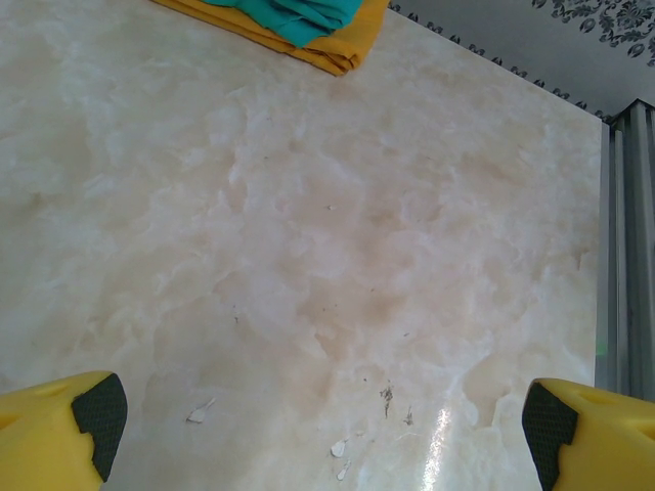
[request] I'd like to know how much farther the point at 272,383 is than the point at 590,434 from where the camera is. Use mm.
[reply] 139
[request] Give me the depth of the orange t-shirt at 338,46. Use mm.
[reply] 331
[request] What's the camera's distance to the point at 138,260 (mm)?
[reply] 227
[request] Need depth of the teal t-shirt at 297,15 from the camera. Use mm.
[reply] 315
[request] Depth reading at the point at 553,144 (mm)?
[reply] 385
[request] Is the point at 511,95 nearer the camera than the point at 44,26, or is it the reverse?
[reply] point at 44,26
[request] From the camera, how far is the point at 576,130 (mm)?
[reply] 408
